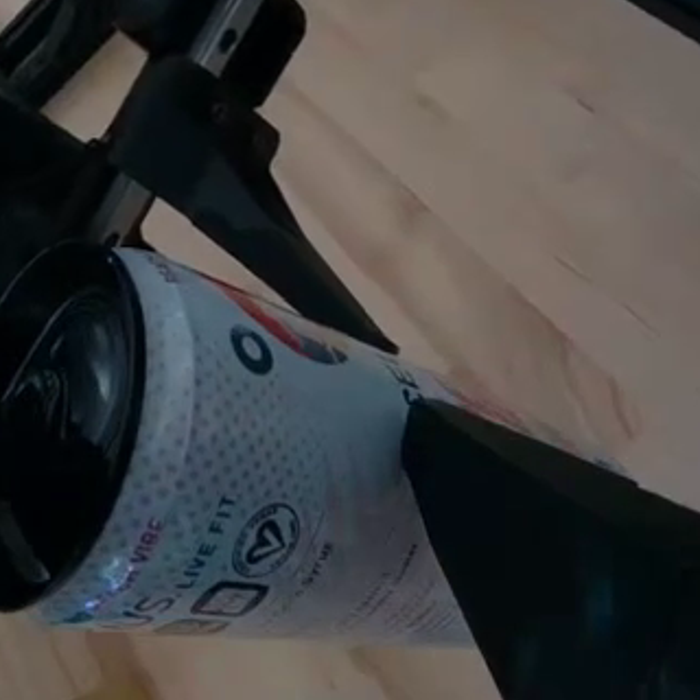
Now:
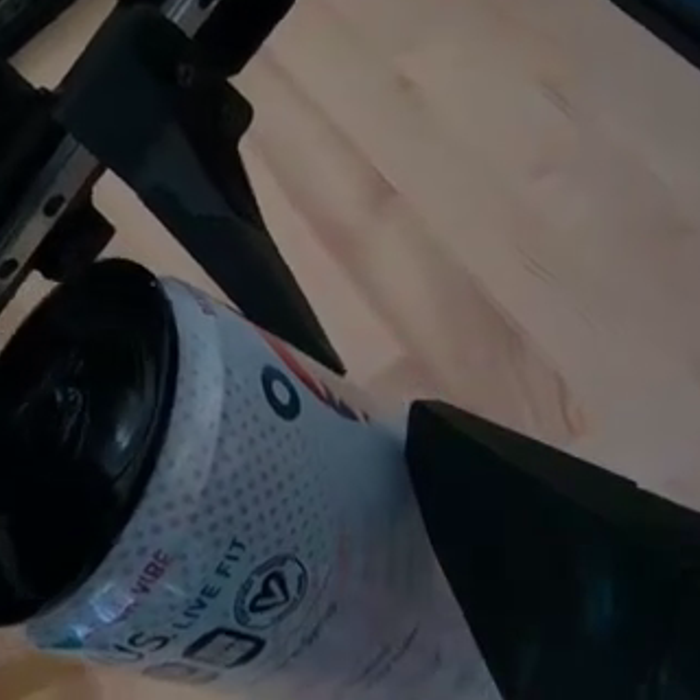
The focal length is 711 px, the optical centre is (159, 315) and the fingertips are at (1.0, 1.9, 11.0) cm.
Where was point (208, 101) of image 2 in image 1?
[241, 133]
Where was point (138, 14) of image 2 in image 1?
[170, 65]
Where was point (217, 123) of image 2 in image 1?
[250, 151]
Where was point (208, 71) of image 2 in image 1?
[238, 105]
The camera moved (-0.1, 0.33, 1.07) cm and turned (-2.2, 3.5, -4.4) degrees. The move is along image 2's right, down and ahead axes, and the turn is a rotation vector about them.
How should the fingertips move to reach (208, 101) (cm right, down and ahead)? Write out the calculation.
Match in image 1: (241, 133)
Lens distortion: small
Without the rotation = (241, 133) rotated by (2.2, -3.5, 4.4) degrees = (213, 110)
Disparity in y = 110 − 101 = 9 px, too small to triangulate
Depth by eye ≈ 16.3 cm
Right of the camera = (x − centre x) × depth ÷ focal length = (208 − 159) × 16.3 ÷ 711 = 1.1 cm
Down from the camera = (y − centre y) × depth ÷ focal length = (101 − 315) × 16.3 ÷ 711 = -4.9 cm
From the fingertips = (right, down, depth) − fingertips = (1.1, -4.9, 16.3) − (1.0, 1.9, 11.0) = (0.1, -6.8, 5.3) cm
Between the fingers? no
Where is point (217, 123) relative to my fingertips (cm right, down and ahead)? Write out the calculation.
Match in image 1: (250, 151)
Lens distortion: small
Without the rotation = (250, 151) rotated by (2.2, -3.5, 4.4) degrees = (220, 129)
Disparity in y = 129 − 123 = 6 px, too small to triangulate
Depth by eye ≈ 16.8 cm
Right of the camera = (x − centre x) × depth ÷ focal length = (217 − 159) × 16.8 ÷ 711 = 1.4 cm
Down from the camera = (y − centre y) × depth ÷ focal length = (123 − 315) × 16.8 ÷ 711 = -4.5 cm
From the fingertips = (right, down, depth) − fingertips = (1.4, -4.5, 16.8) − (1.0, 1.9, 11.0) = (0.4, -6.4, 5.8) cm
Between the fingers? no
